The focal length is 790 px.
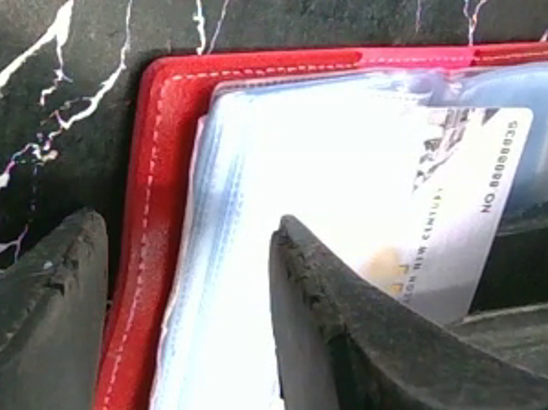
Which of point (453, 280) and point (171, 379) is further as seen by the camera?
point (453, 280)

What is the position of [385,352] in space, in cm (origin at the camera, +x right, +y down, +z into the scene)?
(1.1, 1.5, 8.4)

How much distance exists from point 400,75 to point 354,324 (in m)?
0.099

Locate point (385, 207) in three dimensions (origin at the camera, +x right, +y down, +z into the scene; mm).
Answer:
(25, 0, 186)

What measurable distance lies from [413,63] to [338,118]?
1.35 inches

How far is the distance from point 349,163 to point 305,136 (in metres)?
0.016

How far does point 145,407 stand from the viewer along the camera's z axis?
0.176 meters

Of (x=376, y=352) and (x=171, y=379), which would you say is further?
(x=171, y=379)

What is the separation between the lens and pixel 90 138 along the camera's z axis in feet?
0.455

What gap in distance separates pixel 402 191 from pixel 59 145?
85mm

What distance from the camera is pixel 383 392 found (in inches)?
2.76

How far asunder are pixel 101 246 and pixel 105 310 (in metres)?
0.017

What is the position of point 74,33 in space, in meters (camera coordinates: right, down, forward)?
(-0.033, -0.028, 0.126)

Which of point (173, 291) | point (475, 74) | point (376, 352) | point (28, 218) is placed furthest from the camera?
point (475, 74)

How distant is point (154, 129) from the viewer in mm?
142

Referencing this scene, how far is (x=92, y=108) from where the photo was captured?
0.136 m

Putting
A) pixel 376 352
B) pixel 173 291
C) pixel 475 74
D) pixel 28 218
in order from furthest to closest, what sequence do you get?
pixel 475 74 → pixel 173 291 → pixel 28 218 → pixel 376 352

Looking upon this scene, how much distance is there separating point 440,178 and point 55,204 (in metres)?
0.095

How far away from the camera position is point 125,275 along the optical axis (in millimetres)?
155

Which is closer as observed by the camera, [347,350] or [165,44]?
[347,350]

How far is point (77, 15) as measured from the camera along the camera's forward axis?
0.411 ft

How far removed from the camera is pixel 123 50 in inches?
5.31

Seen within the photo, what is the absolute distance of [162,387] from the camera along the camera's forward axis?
0.553 feet
